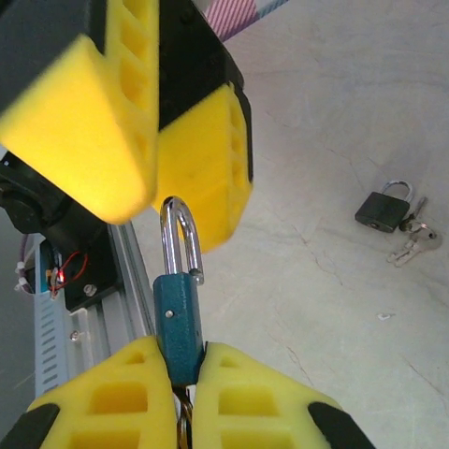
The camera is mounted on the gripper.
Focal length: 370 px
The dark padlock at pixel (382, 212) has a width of thirty-two millimetres.
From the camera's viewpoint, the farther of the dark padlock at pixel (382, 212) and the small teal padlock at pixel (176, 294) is the dark padlock.
